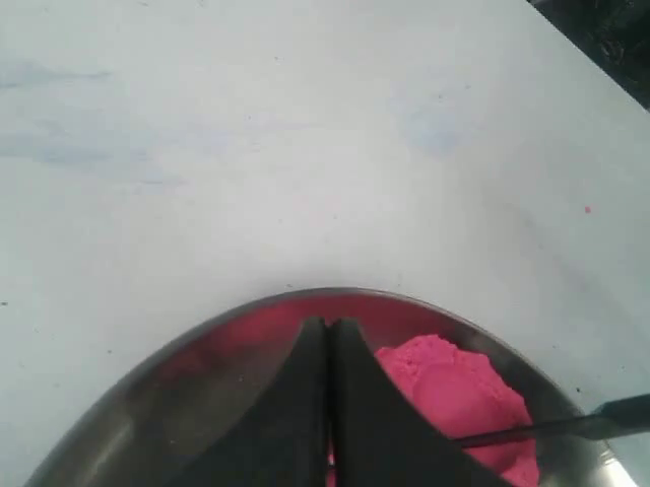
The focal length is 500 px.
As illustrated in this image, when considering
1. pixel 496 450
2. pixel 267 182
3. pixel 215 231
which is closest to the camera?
pixel 496 450

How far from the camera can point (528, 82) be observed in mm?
441

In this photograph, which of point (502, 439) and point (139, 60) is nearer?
point (502, 439)

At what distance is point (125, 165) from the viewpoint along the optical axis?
0.770 feet

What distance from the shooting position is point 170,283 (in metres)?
0.21

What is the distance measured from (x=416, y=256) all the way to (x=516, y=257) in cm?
7.2

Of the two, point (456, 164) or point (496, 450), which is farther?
point (456, 164)

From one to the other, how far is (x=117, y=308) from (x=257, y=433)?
0.14 meters

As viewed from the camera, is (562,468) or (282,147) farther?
(282,147)

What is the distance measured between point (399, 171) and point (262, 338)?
0.15m

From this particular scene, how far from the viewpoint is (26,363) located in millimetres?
171

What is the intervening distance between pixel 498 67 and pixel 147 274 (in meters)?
0.35

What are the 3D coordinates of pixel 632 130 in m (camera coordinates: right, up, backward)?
(0.293, 0.086, -0.480)

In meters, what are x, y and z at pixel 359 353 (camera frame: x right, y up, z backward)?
(0.007, -0.026, -0.096)

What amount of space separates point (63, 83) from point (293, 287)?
0.505 feet

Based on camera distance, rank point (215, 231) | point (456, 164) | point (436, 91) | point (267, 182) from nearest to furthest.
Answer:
point (215, 231)
point (267, 182)
point (456, 164)
point (436, 91)

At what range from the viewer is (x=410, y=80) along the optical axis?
362 mm

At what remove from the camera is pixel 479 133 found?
14.09 inches

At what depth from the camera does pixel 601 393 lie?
0.26 metres

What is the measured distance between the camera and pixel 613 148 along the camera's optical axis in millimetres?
437

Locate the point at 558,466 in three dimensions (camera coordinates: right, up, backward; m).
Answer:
(0.101, -0.105, -0.217)

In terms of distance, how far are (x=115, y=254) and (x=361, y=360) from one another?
0.483 feet

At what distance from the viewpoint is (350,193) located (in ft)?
0.90
